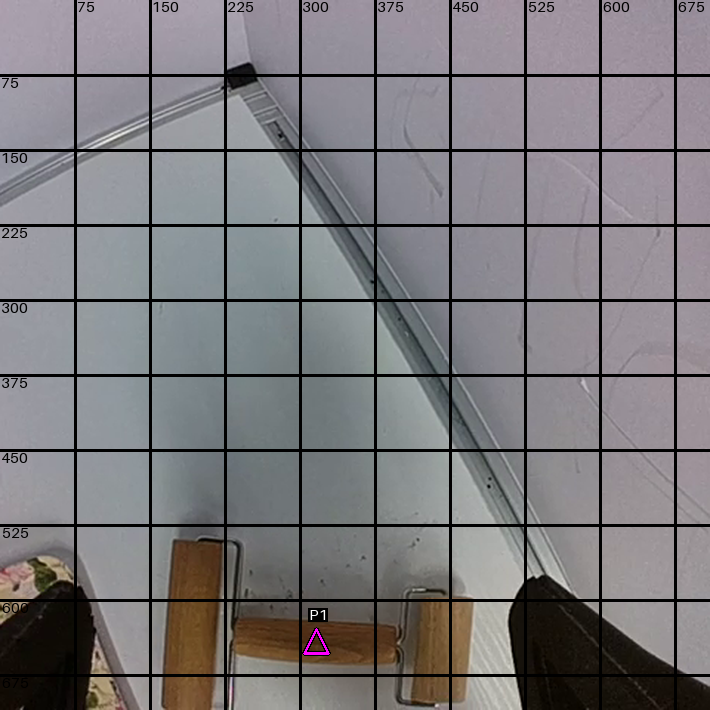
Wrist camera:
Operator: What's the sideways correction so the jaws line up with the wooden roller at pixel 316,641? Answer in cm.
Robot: 0.4cm to the right.
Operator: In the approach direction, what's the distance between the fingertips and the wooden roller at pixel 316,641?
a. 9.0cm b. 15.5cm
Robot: a
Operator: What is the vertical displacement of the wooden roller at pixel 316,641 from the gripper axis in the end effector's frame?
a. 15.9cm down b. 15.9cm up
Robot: a
